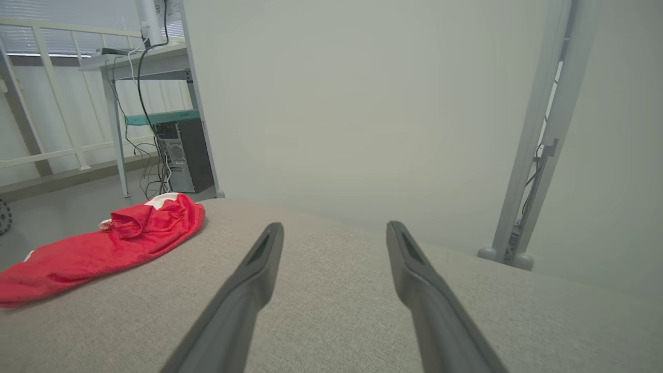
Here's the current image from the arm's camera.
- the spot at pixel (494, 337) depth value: 22.4 centimeters
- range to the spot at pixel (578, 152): 46.0 centimeters
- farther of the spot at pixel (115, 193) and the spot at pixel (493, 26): the spot at pixel (115, 193)
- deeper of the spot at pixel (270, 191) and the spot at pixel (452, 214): the spot at pixel (270, 191)
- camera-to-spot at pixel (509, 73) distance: 46.8 centimeters
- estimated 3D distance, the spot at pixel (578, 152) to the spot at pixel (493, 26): 28.0 centimeters
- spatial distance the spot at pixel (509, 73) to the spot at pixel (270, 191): 71.6 centimeters
